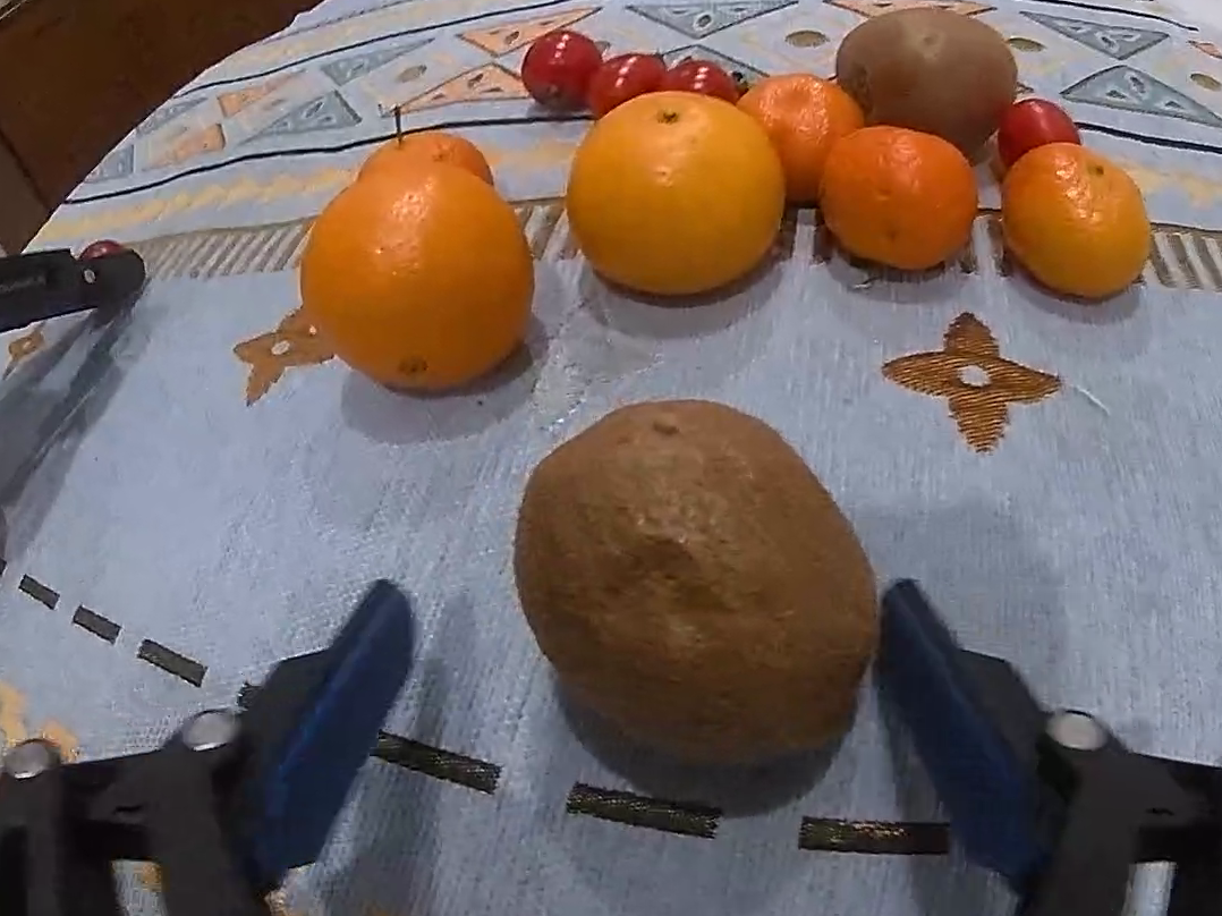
Question: Could you work out the distance between the tomato near [562, 60] and the kiwi near [695, 587]?
a. 12 centimeters
b. 23 centimeters
Answer: b

Question: Measure the width of the kiwi near [695, 587] from the image.
a. 9 centimeters
b. 30 centimeters
c. 5 centimeters
d. 16 centimeters
Answer: c

Question: Depth estimate for the kiwi near [695, 587], please.
a. 9 centimeters
b. 6 centimeters
c. 12 centimeters
d. 18 centimeters
Answer: a

